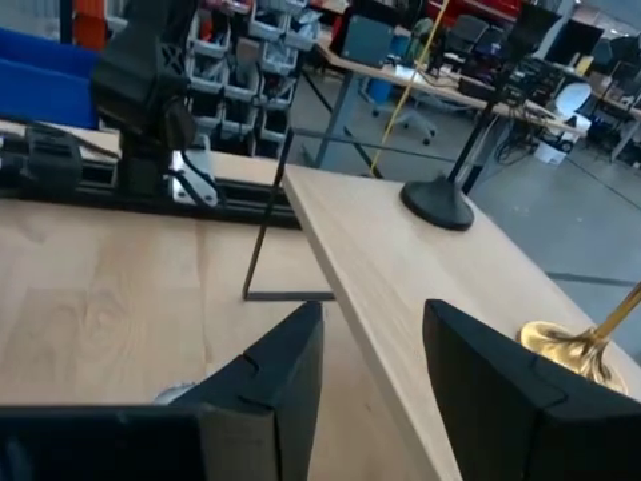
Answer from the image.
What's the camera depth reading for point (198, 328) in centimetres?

~38.3 cm

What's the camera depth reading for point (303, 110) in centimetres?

~341.5 cm

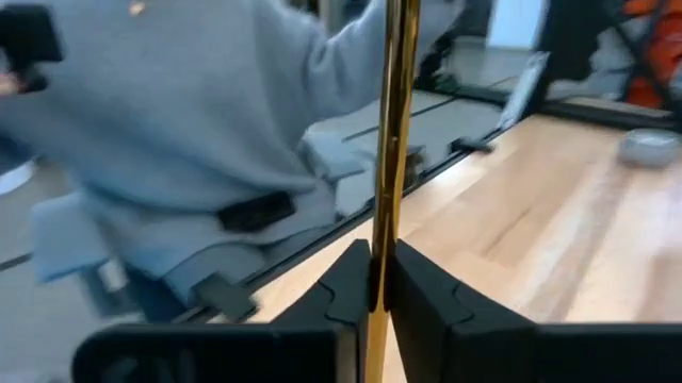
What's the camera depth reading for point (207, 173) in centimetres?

~42.1 cm

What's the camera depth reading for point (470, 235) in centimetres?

~35.0 cm

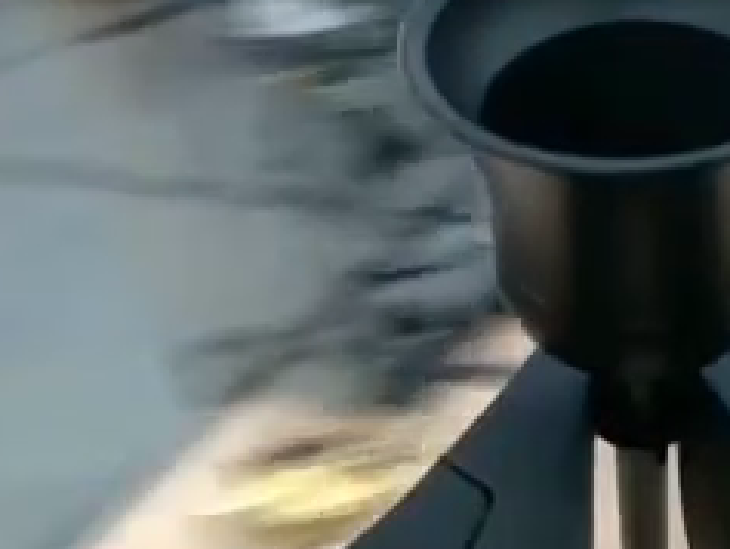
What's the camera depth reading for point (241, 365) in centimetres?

~246.9 cm

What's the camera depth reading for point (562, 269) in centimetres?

~7.5 cm

